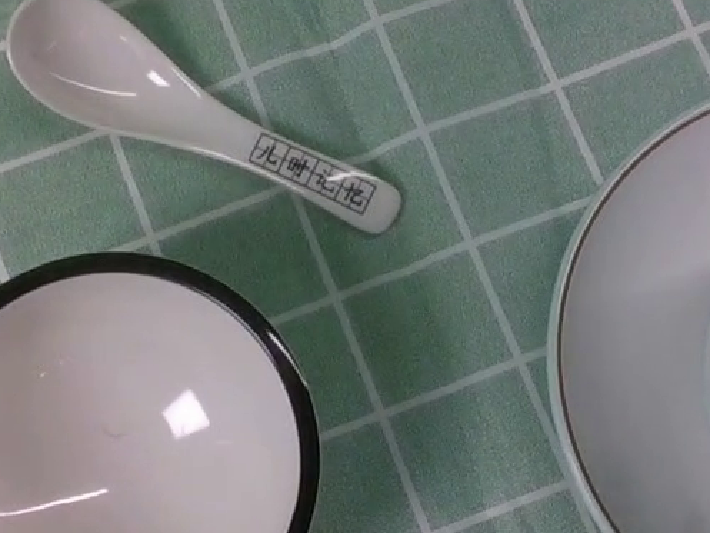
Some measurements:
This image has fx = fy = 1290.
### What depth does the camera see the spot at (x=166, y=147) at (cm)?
41.2

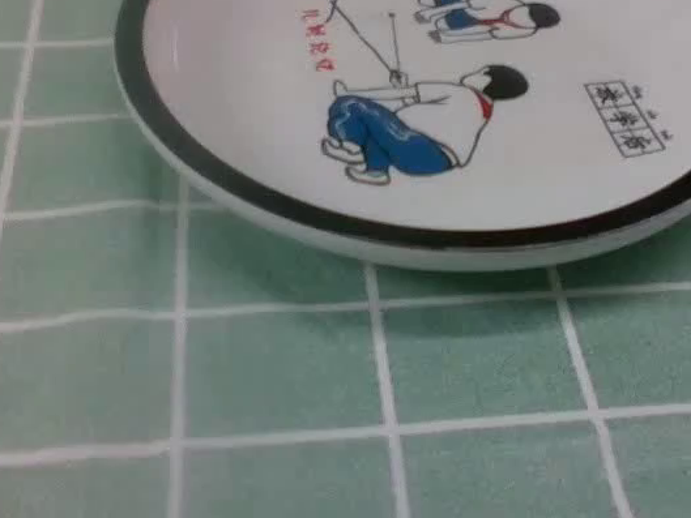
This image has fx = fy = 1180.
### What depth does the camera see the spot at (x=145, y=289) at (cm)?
30.4

